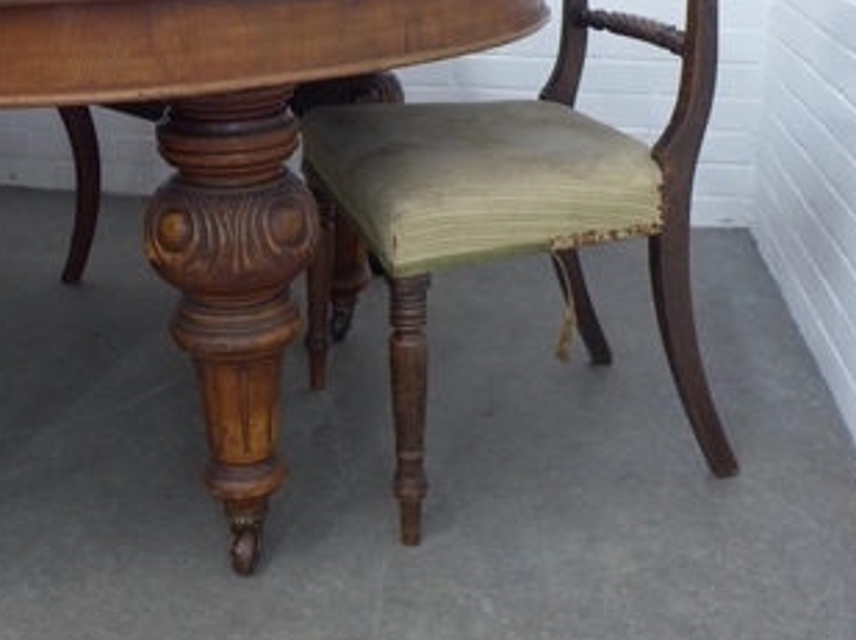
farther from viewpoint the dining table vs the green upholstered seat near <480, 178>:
The green upholstered seat.
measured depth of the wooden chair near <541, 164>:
2.40 m.
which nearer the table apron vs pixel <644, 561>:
The table apron.
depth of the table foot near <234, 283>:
2.19 m.
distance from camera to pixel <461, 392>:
2.89 m.
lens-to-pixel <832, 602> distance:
2.28 m.
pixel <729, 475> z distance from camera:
2.58 m.
